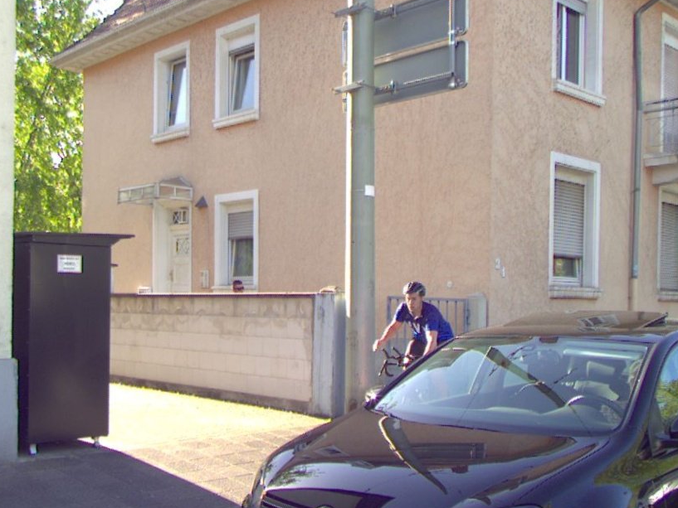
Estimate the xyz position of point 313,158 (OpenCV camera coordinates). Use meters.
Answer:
(-0.50, -1.64, 15.01)

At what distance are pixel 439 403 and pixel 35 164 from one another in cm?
2521

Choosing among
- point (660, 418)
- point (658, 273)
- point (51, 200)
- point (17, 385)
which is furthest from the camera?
point (51, 200)

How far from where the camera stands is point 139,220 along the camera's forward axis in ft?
61.5

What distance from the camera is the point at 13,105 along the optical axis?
6968 millimetres

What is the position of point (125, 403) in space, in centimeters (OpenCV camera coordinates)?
(-271, 184, 1014)

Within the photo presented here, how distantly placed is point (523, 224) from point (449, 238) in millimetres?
1139

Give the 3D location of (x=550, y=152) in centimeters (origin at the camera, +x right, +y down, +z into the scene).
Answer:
(329, -152, 1386)

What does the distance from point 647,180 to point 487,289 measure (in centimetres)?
562

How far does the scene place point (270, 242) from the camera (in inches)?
621

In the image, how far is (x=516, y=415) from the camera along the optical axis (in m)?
5.51

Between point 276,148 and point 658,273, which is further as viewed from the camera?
point 658,273

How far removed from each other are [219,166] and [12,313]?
9865mm

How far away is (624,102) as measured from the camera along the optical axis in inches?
621

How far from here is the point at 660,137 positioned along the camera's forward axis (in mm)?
16918

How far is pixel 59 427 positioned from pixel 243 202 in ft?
31.8

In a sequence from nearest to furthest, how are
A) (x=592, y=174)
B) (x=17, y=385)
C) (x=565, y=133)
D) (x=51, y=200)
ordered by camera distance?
(x=17, y=385), (x=565, y=133), (x=592, y=174), (x=51, y=200)

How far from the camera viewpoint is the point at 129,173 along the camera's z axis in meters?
19.0

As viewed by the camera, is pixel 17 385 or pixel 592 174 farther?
pixel 592 174

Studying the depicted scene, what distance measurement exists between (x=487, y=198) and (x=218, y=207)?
615 cm

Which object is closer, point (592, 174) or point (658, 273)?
point (592, 174)

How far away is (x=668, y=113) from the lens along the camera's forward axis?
17.0 meters

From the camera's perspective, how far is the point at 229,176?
54.5ft
